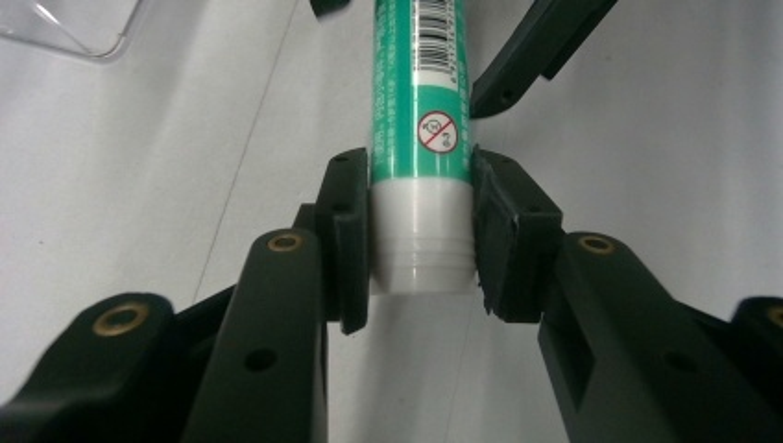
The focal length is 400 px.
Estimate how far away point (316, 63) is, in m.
0.156
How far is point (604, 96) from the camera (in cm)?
15.0
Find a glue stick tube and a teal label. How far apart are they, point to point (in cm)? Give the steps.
Glue stick tube: pixel (421, 189), depth ≈ 8.1 cm
Teal label: pixel (420, 82), depth ≈ 8.5 cm
Offset in the image plane ≈ 2.3 cm
Depth offset = 8.5 - 8.1 = 0.4 cm
Straight-line distance = √(offset in the image plane² + depth offset²) = √(2.3² + 0.4²) = 2.3 cm
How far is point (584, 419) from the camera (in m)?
0.063
